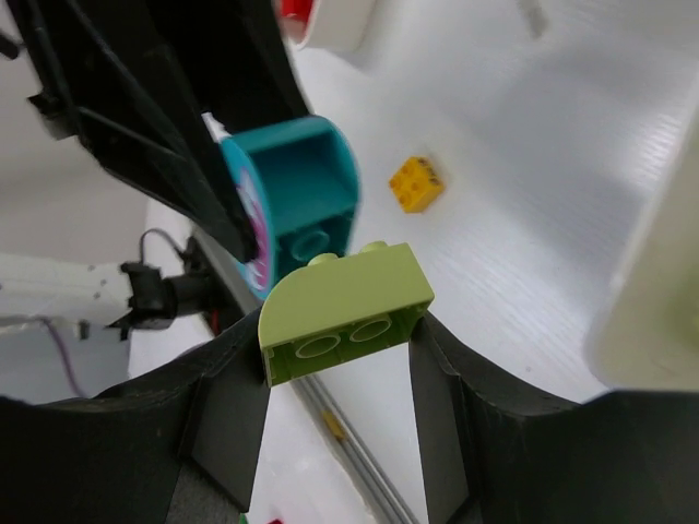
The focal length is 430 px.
Need the farther of the lime brick and pixel (286, 492) from the camera.
=> pixel (286, 492)
